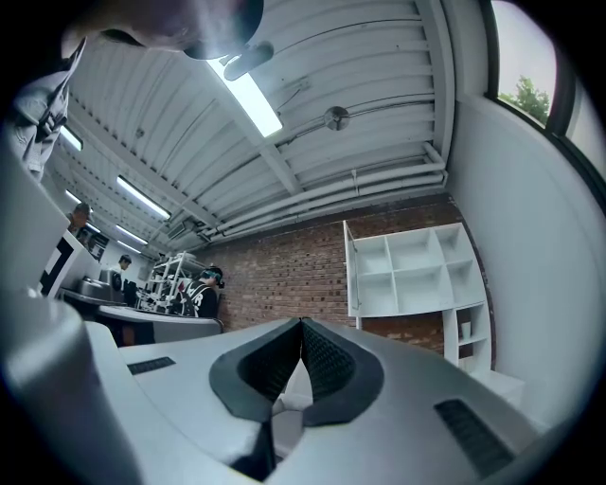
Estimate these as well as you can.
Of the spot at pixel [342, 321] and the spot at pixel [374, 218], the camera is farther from the spot at pixel [374, 218].
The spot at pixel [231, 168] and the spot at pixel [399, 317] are 2.59 meters apart.
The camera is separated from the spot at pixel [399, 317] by 1.04 meters.
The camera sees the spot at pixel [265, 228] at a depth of 2.38 meters.
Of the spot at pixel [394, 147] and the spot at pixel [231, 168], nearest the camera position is the spot at pixel [394, 147].
